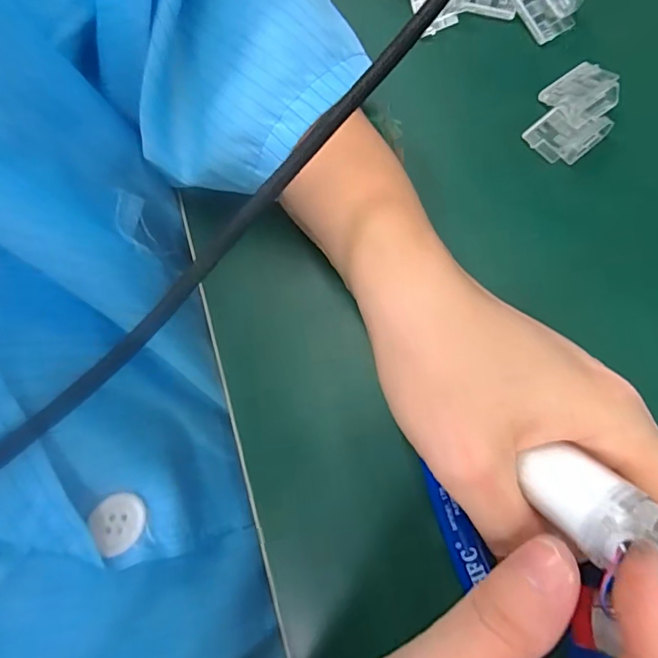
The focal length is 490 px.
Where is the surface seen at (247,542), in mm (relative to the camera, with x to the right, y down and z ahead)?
(-37, 96, 237)

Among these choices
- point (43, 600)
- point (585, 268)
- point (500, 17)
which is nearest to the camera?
point (43, 600)

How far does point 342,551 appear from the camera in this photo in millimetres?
221

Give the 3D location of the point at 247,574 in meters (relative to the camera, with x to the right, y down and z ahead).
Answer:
(-0.036, 0.107, 0.230)

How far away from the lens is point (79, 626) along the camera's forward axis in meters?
0.170

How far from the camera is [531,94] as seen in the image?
0.220m

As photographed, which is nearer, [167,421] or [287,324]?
[167,421]

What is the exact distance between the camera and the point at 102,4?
161mm

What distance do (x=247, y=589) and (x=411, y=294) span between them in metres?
0.156

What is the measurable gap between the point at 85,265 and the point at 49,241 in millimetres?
15

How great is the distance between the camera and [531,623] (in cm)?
12.6

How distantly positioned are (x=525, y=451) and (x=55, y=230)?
0.167 meters

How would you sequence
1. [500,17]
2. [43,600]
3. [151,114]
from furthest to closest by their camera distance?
[500,17] → [151,114] → [43,600]

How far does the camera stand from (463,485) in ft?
0.460

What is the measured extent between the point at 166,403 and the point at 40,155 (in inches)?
4.17

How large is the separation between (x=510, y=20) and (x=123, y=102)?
0.189m

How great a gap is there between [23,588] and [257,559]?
102 millimetres

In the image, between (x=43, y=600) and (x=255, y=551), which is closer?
(x=43, y=600)

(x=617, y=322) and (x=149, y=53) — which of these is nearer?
(x=149, y=53)

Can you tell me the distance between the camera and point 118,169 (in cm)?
19.7

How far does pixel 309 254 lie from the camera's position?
0.220 meters

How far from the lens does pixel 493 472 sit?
13.8cm

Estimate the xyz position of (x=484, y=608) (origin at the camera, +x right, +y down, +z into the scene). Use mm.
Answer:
(39, 69, 131)
